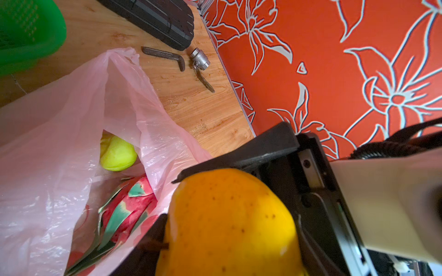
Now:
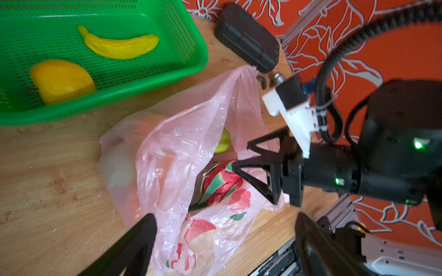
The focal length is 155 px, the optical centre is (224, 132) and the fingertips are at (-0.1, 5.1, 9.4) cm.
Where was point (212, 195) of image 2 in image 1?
[115, 232]
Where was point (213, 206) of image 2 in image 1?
[118, 249]
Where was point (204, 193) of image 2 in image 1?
[104, 233]
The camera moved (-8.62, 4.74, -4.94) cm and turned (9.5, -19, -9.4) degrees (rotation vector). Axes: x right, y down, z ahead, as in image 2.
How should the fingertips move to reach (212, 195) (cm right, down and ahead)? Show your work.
In image 1: (115, 232)
Lens distortion: small
With the camera's turn undone = (115, 232) rotated by (-9.5, 19, 9.4) degrees = (157, 236)
Shift in x = 157 - 212 = -55 px
Pixels from centre = 157 - 224 = -67 px
Depth = (focal length * move right - pixels from centre * move ahead) / shift = (155 * (-8.62) - (-67) * (-4.94)) / (-55) = (-1336.1 - 330.98) / (-55) = -1667.08 / (-55) = 30.3 cm
Right of the camera ~ -2.4 cm
Down from the camera ~ 11.5 cm
Offset = (right, down, depth) - fingertips = (-2.4, 11.5, 30.3) - (-0.1, 5.1, 9.4) = (-2.3, 6.4, 20.9) cm
Would the fingertips close on that exact spot? no
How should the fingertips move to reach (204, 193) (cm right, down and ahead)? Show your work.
In image 1: (104, 233)
Lens distortion: small
With the camera's turn undone = (104, 233) rotated by (-9.5, 19, 9.4) degrees = (149, 233)
Shift in x = 149 - 204 = -55 px
Pixels from centre = 149 - 224 = -75 px
Depth = (focal length * move right - pixels from centre * move ahead) / shift = (155 * (-8.62) - (-75) * (-4.94)) / (-55) = (-1336.1 - 370.5) / (-55) = -1706.6 / (-55) = 31.0 cm
Right of the camera ~ -4.0 cm
Down from the camera ~ 11.5 cm
Offset = (right, down, depth) - fingertips = (-4.0, 11.5, 31.0) - (-0.1, 5.1, 9.4) = (-3.9, 6.4, 21.6) cm
Would the fingertips close on that exact spot? no
